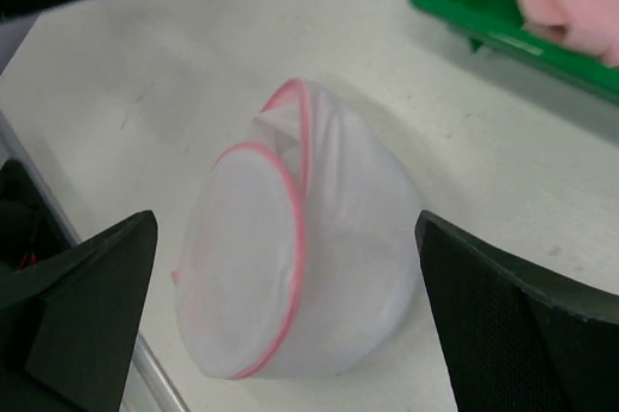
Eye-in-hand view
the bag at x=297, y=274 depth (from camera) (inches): 10.3
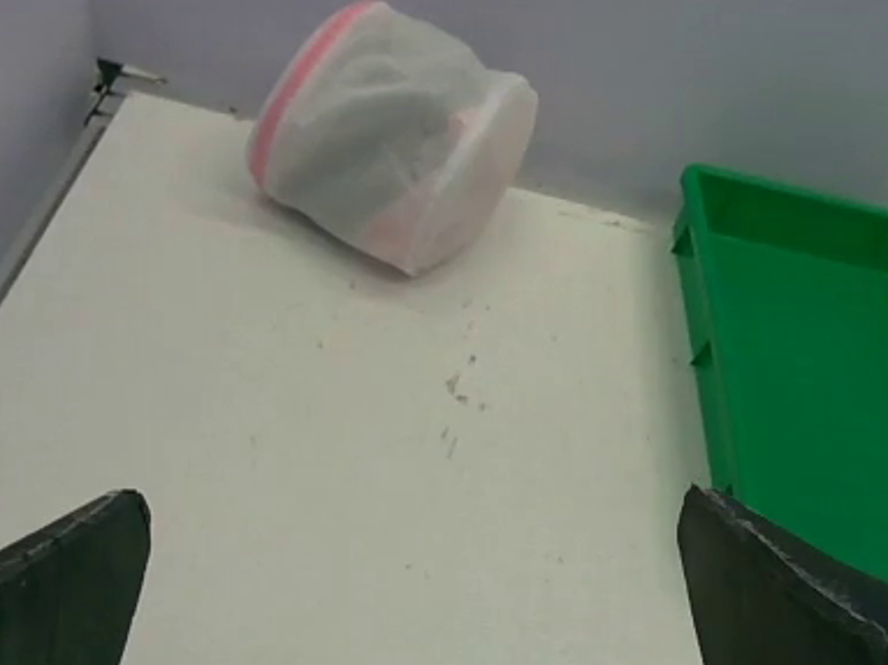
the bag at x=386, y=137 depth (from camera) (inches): 23.3
